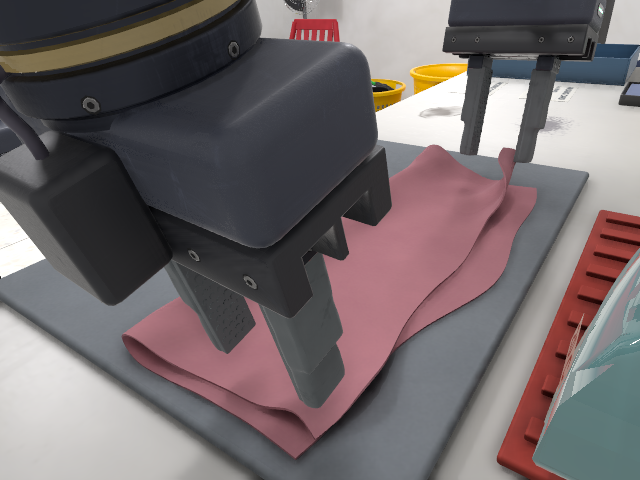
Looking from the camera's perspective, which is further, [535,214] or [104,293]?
[535,214]

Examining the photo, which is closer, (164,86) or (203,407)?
(164,86)

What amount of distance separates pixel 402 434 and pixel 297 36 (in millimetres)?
3509

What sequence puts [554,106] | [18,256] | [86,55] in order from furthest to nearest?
[18,256], [554,106], [86,55]

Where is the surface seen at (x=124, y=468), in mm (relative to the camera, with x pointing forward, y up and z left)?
(202, -98, 84)

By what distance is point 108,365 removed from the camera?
0.25m

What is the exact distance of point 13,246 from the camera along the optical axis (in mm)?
2148

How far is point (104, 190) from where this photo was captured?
106 mm

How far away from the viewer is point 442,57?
11.495 feet

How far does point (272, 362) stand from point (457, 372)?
93mm

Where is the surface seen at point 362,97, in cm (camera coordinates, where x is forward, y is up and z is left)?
(10.5, 3.2, -0.9)

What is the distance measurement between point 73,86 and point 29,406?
20.6cm

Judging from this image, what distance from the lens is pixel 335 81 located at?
0.10 meters

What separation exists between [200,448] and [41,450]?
0.07 meters

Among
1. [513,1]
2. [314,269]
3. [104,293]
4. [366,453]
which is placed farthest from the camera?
[513,1]

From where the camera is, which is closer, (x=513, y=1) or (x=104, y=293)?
(x=104, y=293)

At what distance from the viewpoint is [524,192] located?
41.6cm

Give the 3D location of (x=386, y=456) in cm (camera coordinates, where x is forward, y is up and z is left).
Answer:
(19.3, -8.9, -2.7)

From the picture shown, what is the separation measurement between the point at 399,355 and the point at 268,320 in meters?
0.11

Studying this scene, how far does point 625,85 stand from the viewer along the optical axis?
0.82 m

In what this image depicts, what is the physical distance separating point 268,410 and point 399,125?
52.1 centimetres

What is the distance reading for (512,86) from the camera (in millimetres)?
853

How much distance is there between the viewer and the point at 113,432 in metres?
0.22
